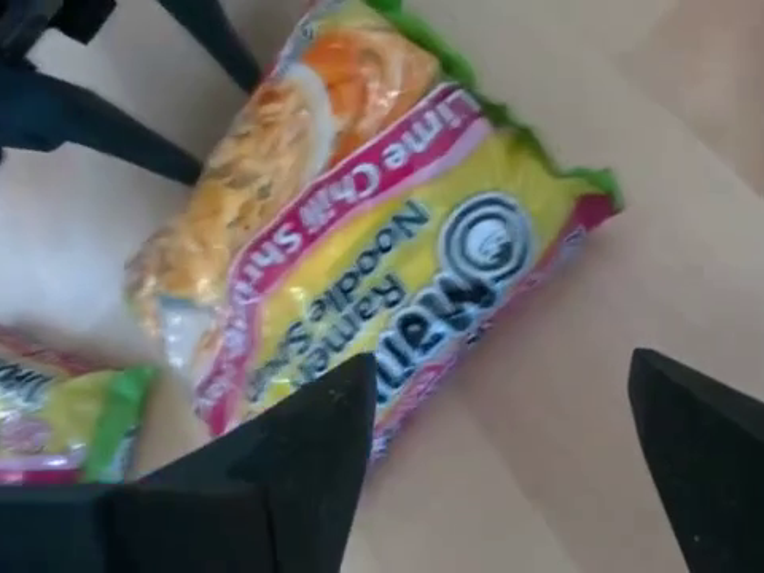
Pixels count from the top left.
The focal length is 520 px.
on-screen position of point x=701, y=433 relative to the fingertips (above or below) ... below
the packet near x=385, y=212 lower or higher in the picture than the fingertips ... higher
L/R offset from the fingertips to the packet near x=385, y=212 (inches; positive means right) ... -1.1
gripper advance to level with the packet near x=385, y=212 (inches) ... 1.1
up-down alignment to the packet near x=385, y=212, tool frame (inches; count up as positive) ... 1.1
